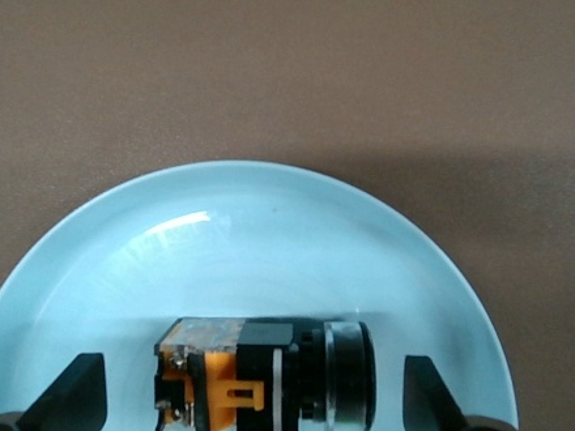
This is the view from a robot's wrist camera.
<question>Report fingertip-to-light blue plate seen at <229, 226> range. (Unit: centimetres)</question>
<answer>5.3</answer>
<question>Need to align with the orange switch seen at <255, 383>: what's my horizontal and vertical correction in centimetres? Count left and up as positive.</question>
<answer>-0.1, 0.7</answer>
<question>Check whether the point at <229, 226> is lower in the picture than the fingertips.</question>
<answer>no</answer>
